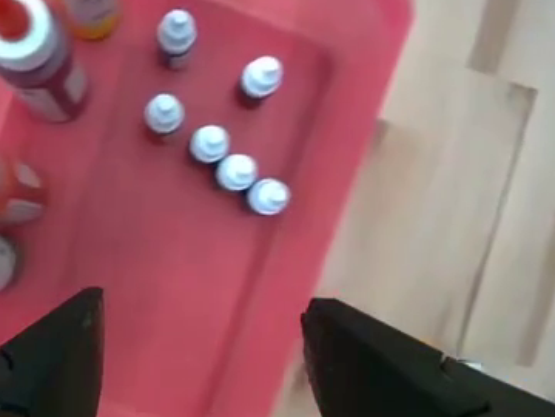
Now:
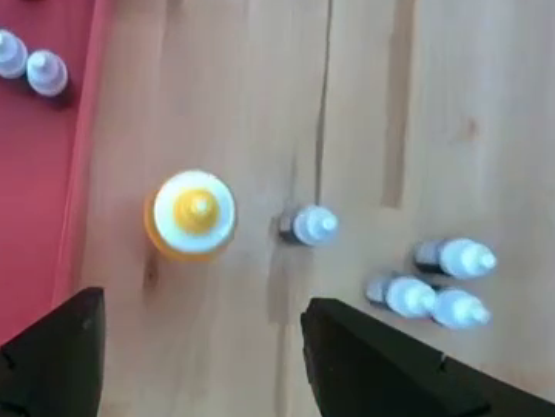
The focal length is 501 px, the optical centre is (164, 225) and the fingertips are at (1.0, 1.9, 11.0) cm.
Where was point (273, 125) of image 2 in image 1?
[436, 270]
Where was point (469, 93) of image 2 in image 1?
out of view
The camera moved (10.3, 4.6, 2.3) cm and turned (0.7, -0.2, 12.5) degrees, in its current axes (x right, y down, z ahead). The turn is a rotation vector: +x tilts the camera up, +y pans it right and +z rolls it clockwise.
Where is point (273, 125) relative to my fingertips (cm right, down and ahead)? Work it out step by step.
Same point in image 1: (436, 270)
Lens distortion: small
With the camera's turn undone = (436, 270) rotated by (-0.7, 0.2, -12.5) degrees = (442, 216)
Parallax in x = 442 - 273 = 169 px
Pixels from centre = 442 - 164 = 278 px
Depth = (focal length · move right - pixels from centre · move ahead) / parallax = (501 · 10.3 - 278 · 2.3) / 169 = (5160.3 - 639.4) / 169 = 4520.9 / 169 = 26.8 cm
Right of the camera = (x - centre x) · depth / focal length = (273 - 164) · 26.8 / 501 = 5.8 cm
Down from the camera = (y - centre y) · depth / focal length = (125 - 225) · 26.8 / 501 = -5.3 cm
From the fingertips = (right, down, depth) - fingertips = (5.8, -5.3, 26.8) - (1.0, 1.9, 11.0) = (4.8, -7.2, 15.8) cm
Would closing now pinch that exact spot? no
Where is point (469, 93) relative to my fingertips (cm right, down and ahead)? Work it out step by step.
Same point in image 1: out of view, so can't triangulate
Depth ≈ 26.1 cm
Right of the camera ≈ 16.1 cm
Down from the camera ≈ -7.0 cm
From the fingertips = (right, down, depth) - fingertips = (16.1, -7.0, 26.1) - (1.0, 1.9, 11.0) = (15.1, -8.9, 15.1) cm
Would closing now pinch that exact spot? no
